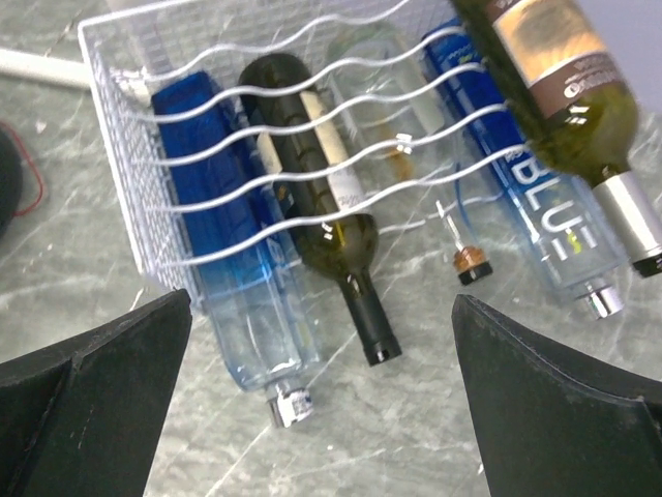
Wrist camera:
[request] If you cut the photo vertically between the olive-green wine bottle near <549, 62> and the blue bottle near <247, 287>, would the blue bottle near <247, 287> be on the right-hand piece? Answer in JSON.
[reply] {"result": "no"}
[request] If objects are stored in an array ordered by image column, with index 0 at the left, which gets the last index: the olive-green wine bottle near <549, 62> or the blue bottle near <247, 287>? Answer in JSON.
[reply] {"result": "the olive-green wine bottle"}
